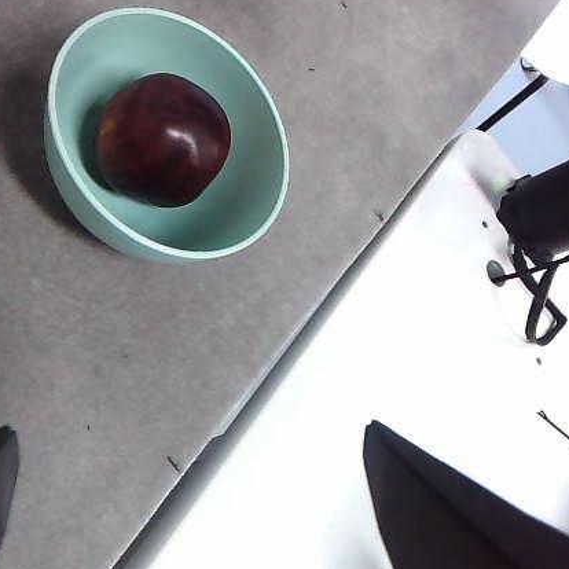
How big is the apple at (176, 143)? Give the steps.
Physical size ≈ 6.1 cm
Edges: (101, 118), (224, 160)
Size in pixels = √((224 − 101)² + (160 − 118)²) = 130 px
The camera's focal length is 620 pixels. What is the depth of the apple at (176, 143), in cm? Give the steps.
Depth = focal length × physical size / size in pixels = 620 × 6.1 / 130 = 29.1 cm
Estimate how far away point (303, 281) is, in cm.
36.6
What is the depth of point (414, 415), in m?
0.380
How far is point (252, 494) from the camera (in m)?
0.313
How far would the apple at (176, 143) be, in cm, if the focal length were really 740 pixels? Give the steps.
Depth = focal length × physical size / size in pixels = 740 × 6.1 / 130 = 34.7 cm
